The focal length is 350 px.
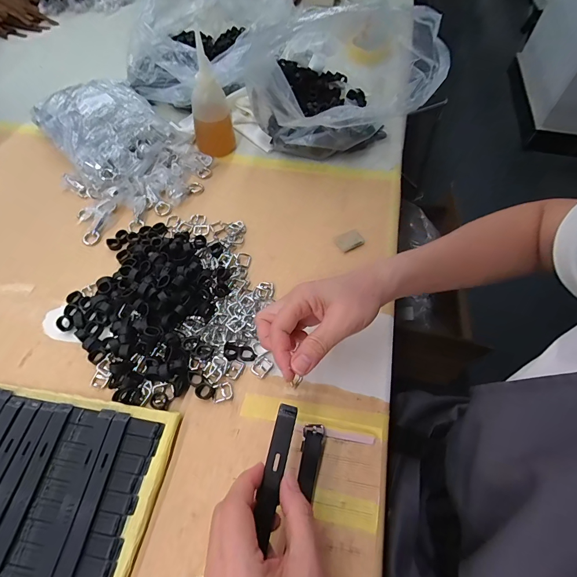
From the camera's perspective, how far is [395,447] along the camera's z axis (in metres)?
0.43

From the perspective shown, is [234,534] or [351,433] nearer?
[234,534]

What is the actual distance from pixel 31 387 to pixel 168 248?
0.705 ft

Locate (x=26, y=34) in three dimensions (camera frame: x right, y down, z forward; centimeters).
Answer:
(-62.4, -60.4, 83.5)

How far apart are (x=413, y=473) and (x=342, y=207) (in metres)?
0.36

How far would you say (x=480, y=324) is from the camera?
36.36 inches

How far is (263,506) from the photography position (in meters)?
0.27

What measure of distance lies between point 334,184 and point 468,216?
7.562ft

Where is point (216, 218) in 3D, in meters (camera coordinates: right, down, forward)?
(-0.107, -0.104, 0.521)

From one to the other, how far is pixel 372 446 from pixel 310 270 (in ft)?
0.71

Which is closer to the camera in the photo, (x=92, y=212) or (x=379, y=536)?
(x=379, y=536)

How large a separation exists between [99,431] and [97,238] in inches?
10.74

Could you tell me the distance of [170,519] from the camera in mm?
312

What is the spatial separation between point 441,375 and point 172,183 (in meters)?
0.93

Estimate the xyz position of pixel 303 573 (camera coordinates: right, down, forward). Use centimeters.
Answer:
(0.9, 18.2, 22.4)

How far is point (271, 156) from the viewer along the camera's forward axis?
596mm

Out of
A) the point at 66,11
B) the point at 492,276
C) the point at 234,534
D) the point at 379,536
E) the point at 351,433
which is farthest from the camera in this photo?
the point at 66,11

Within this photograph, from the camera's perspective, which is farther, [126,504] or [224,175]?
[224,175]

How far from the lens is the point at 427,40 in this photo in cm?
56.3

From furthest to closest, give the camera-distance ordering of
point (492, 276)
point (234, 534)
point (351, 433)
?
1. point (492, 276)
2. point (351, 433)
3. point (234, 534)

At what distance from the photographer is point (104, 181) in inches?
21.08

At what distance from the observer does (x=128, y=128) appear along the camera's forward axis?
547mm

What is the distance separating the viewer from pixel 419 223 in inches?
47.60
